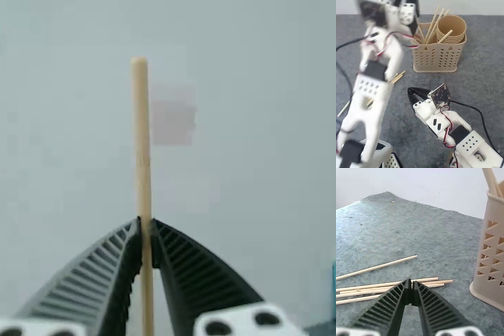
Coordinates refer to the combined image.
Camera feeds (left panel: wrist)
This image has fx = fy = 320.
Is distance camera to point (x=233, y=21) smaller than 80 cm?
yes
